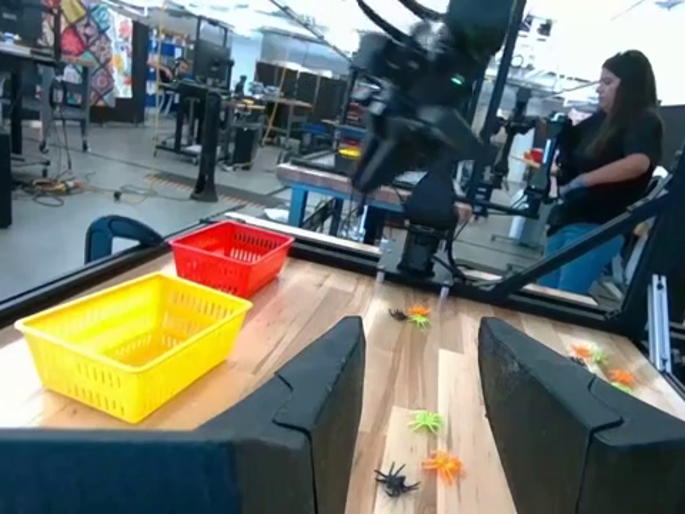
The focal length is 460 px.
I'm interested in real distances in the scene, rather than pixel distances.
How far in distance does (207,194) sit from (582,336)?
13.519 ft

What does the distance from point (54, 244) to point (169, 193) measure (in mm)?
1533

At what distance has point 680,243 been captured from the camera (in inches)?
25.76

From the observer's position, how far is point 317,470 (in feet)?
0.199

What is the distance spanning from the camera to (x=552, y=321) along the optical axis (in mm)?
723

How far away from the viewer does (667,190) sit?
2.113 ft

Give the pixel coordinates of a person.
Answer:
(607,163)

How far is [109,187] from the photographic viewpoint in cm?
423.7

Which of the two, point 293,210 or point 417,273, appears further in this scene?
point 293,210

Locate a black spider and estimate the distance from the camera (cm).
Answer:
(393,480), 34.2 cm

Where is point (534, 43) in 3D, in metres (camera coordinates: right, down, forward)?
(1.735, -1.928, 4.032)

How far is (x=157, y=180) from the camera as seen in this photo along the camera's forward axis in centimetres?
465.6

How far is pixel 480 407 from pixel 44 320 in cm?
38.9

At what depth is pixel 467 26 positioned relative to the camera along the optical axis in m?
0.370

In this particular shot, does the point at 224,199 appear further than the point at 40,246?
Yes

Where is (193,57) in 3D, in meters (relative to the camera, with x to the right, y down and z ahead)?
(-1.480, -1.995, 4.781)

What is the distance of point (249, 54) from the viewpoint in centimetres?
484.6

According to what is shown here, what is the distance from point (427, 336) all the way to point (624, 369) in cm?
28.0

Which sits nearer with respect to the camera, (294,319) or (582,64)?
(294,319)
